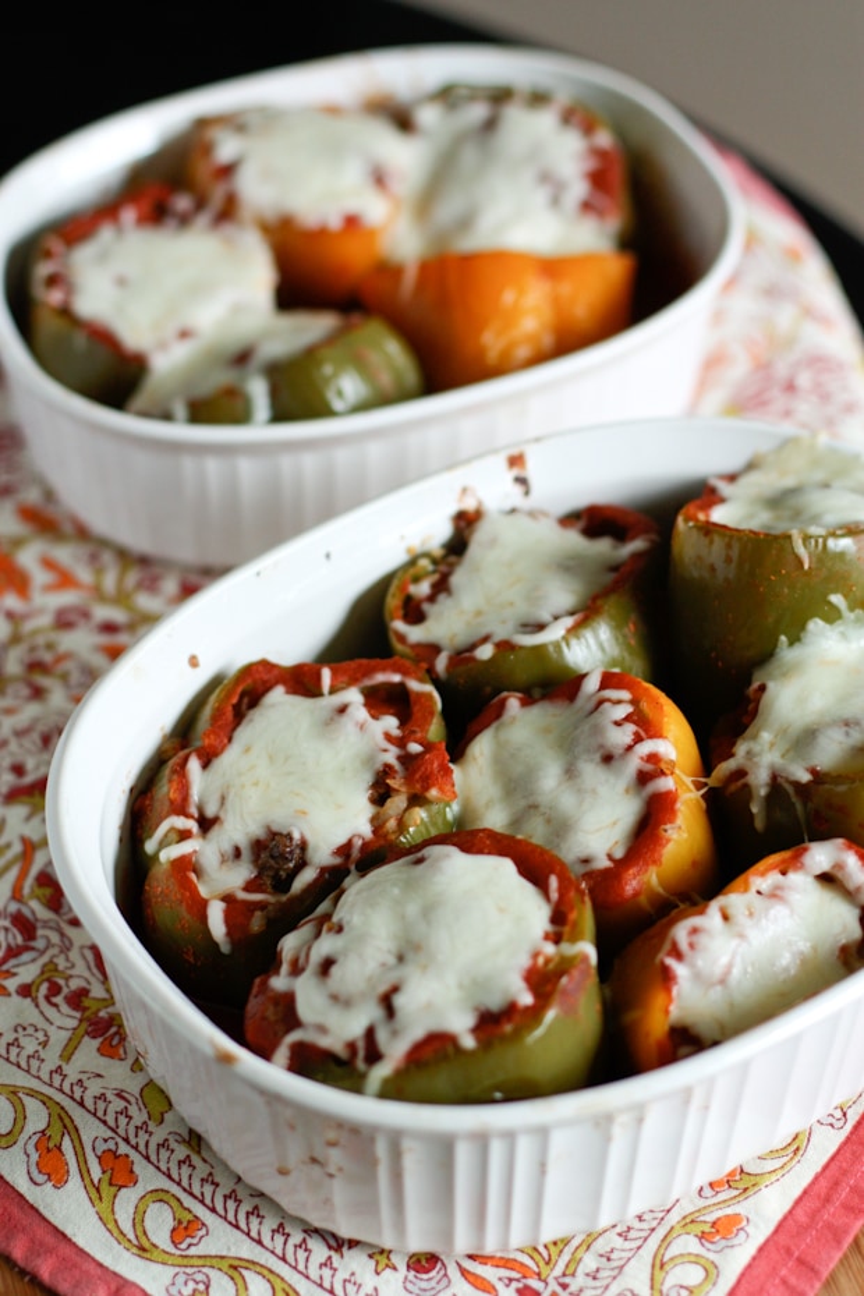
Pick the nearer of the spot at pixel x=677, y=454 and the orange bell pepper at x=665, y=818.

The orange bell pepper at x=665, y=818, it seems.

Depth-wise, how much farther is the spot at pixel x=261, y=158 than the spot at pixel x=261, y=707? Roughly is fine.

Something like 0.21 m.

How far is the stuffed pepper at x=441, y=978 from where the picture was taken? Roughly is fine.

Depth: 0.49 m.

For this image, determine the depth of the spot at pixel x=194, y=905. Roughly is fine.

That's 0.53 m.

In the actual world, the stuffed pepper at x=441, y=978 is how far from the orange bell pepper at x=665, y=818? Roughly is fine.

Roughly 0.07 m in a straight line.

Please compute the straight-line distance between the spot at pixel x=261, y=707 and the spot at pixel x=194, y=905. Roughly is fine.

Approximately 0.07 m.

